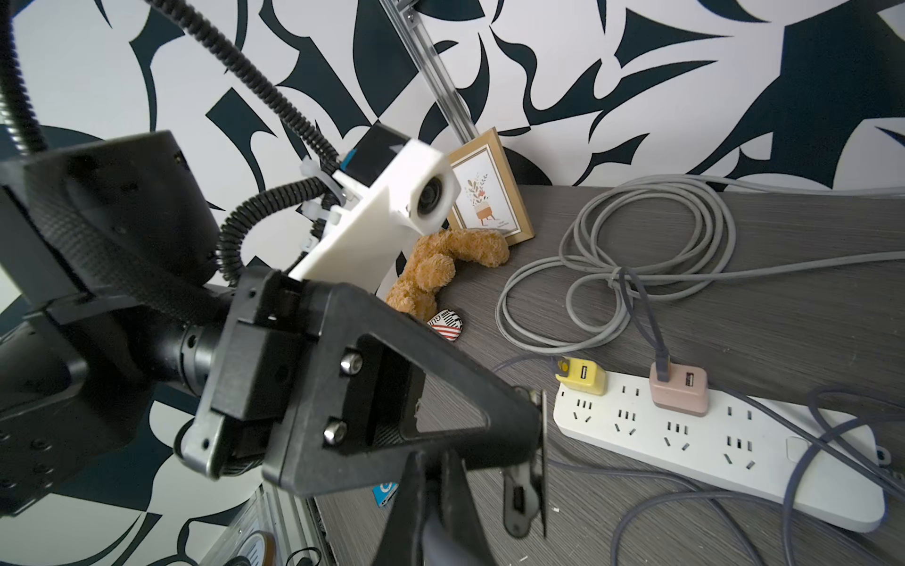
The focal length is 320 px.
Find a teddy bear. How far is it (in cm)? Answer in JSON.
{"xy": [473, 244], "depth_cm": 58.0}
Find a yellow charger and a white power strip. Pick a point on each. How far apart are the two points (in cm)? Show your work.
Yellow charger: pixel (580, 374), depth ≈ 32.7 cm
White power strip: pixel (730, 449), depth ≈ 26.9 cm
Gap in the image plane ≈ 11.1 cm
Depth gap = 32.7 - 26.9 = 5.8 cm
Straight-line distance = √(gap in the image plane² + depth gap²) = √(11.1² + 5.8²) = 12.5 cm
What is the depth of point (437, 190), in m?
0.149
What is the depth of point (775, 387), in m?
0.296
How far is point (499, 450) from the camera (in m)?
0.092
